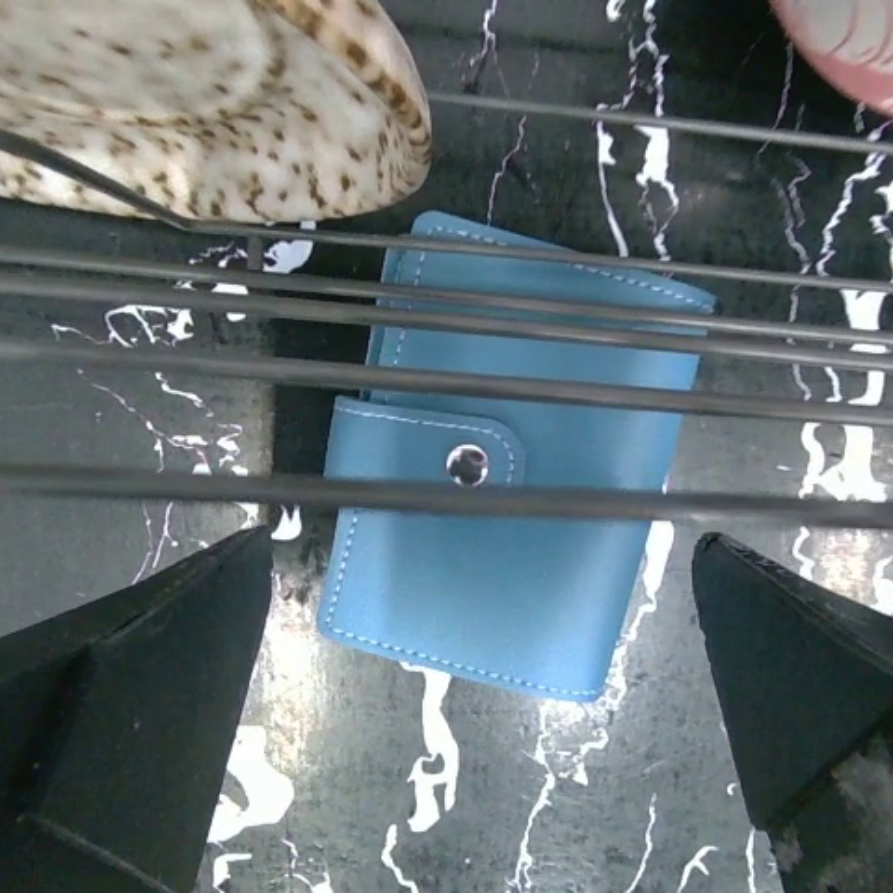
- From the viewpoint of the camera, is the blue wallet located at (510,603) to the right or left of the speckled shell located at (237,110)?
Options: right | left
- right
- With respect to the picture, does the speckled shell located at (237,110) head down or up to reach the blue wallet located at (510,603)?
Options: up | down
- down
